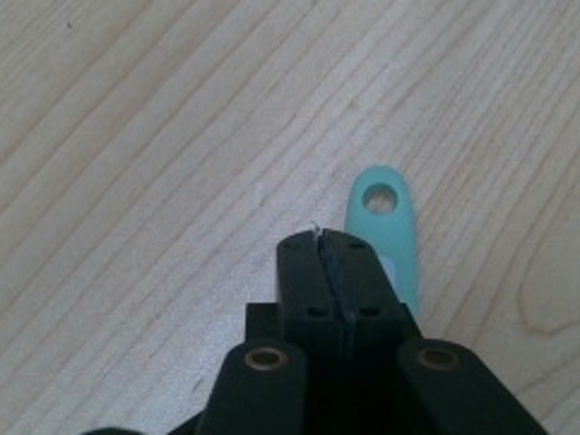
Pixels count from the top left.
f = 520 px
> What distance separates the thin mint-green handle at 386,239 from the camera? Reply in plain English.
The depth at the thin mint-green handle at 386,239 is 12.3 centimetres.
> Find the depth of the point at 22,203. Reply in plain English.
Measured from the camera, the point at 22,203 is 13.8 centimetres away.
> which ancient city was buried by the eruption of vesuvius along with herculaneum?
pompeii
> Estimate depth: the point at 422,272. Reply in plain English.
By my estimate, the point at 422,272 is 12.4 centimetres from the camera.
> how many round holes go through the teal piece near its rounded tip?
there's just one hole.
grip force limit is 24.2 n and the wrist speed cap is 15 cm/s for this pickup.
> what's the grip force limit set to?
the grip force limit is 24.2 n.
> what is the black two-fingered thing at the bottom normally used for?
it's a gripper, used for grasping and picking things up.
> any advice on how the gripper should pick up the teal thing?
line the fingers up on either side of its narrow width and close them gently.
